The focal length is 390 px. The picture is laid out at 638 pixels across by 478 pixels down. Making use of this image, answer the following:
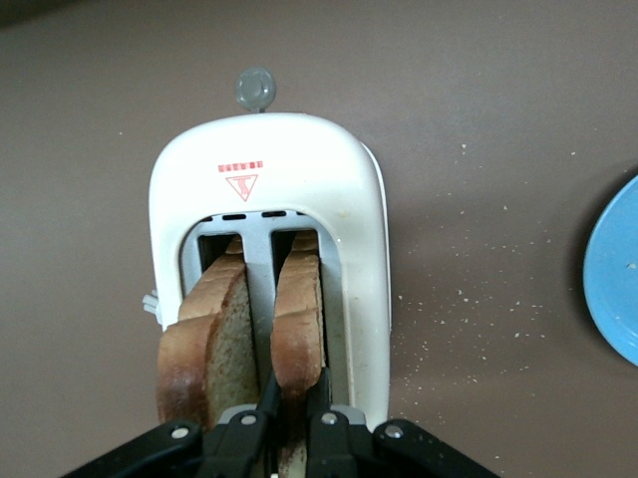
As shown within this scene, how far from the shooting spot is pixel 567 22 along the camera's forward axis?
30.5cm

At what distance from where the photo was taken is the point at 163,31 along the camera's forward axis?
350 mm

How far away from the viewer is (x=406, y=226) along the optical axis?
1.148 ft

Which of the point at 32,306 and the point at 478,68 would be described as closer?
the point at 478,68

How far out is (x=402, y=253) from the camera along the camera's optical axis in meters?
0.354

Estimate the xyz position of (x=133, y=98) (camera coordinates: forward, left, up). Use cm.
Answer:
(36.5, 18.0, 13.8)

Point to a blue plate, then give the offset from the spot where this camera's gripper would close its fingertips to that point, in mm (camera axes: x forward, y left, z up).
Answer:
(613,268), offset (157, -254, 41)

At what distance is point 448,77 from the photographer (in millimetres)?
324

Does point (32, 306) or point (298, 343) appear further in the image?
point (32, 306)

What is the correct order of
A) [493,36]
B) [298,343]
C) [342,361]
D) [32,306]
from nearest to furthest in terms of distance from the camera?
[298,343]
[342,361]
[493,36]
[32,306]

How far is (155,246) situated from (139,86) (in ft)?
0.744

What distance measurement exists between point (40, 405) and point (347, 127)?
1.523 feet

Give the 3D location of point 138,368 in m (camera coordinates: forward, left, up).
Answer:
(0.416, 0.200, -0.136)

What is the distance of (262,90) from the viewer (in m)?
0.211

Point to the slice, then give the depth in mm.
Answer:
[299, 308], 154 mm

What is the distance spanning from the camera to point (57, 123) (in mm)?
381

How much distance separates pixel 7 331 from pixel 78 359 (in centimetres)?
9.0

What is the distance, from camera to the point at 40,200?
0.398 metres

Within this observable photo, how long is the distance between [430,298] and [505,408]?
5.16 inches
